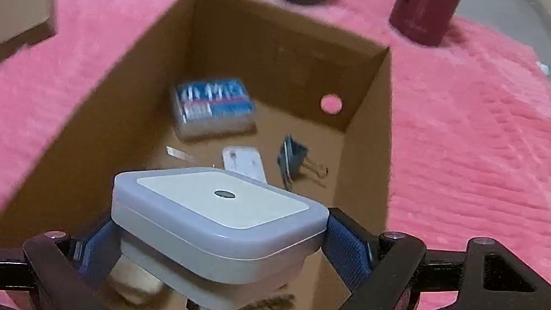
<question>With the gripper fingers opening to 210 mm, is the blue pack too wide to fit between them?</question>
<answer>No</answer>
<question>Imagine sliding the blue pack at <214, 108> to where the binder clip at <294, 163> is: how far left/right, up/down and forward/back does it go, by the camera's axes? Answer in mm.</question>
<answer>78 right, 54 down, 24 back</answer>
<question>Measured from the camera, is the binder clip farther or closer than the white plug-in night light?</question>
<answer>farther</answer>
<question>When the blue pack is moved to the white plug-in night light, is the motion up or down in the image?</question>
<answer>down</answer>
